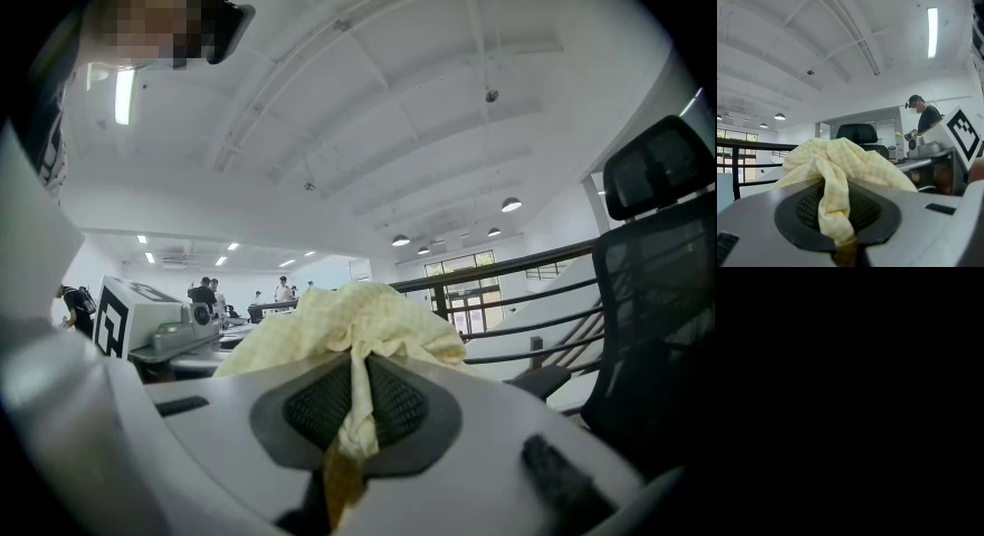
(1) What's the camera's distance to the spot at column 894, row 102?
1) 9.4 feet
2) 4.5 feet
Solution: 1) 9.4 feet
(2) What's the distance to the spot at column 859, row 97 from the camera position?
1) 11.1 feet
2) 6.8 feet
3) 18.1 feet
Solution: 1) 11.1 feet
(3) What is the Euclidean distance between the spot at column 918, row 117 and the spot at column 897, row 102?
1) 1.2 feet
2) 2.4 feet
3) 4.6 feet
Solution: 2) 2.4 feet
(4) From the spot at column 850, row 70, how far is the spot at column 894, row 102?
1) 2.8 feet
2) 6.1 feet
Solution: 2) 6.1 feet
